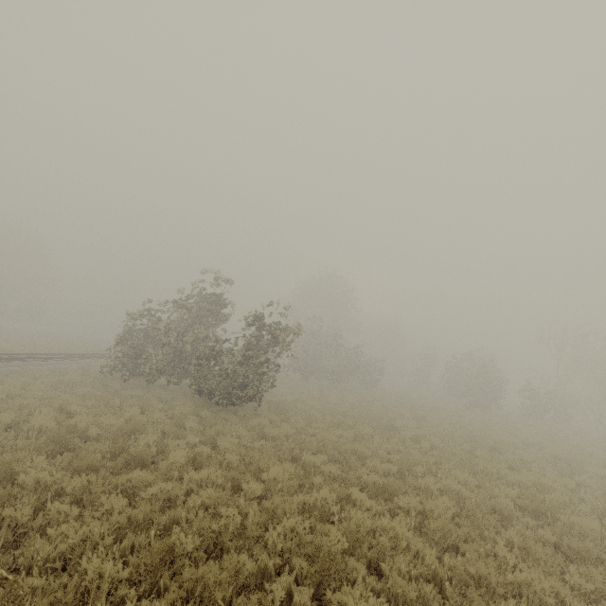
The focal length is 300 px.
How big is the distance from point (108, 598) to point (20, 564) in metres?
1.51

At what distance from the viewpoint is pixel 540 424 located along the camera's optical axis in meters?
24.9

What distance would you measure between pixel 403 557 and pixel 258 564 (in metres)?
2.58

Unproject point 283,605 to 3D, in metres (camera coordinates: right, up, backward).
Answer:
(-0.27, -4.26, -4.27)

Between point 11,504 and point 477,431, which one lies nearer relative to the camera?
point 11,504

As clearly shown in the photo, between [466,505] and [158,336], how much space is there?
15.9m

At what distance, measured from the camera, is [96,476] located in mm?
6293

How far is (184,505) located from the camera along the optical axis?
21.5 ft

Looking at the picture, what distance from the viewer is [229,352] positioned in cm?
1459

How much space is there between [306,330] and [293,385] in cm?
821

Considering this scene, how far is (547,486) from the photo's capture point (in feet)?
31.8

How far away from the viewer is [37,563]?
3.98 metres

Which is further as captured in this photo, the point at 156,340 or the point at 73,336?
the point at 73,336

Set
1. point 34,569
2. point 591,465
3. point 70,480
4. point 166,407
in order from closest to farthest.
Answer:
point 34,569, point 70,480, point 166,407, point 591,465

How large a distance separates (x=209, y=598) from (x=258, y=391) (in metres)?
10.1

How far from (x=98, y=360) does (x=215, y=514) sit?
21.2m

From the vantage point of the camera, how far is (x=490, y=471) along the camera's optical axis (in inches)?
418

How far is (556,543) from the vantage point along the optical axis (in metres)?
6.75

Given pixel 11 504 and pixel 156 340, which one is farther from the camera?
pixel 156 340

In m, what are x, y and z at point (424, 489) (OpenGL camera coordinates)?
(3.36, -5.13, -8.36)

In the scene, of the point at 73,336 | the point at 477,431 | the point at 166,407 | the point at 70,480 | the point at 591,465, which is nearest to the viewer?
the point at 70,480

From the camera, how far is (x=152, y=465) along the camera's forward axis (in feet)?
24.7

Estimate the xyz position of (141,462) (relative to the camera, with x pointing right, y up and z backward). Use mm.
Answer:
(-3925, -3879, -7367)
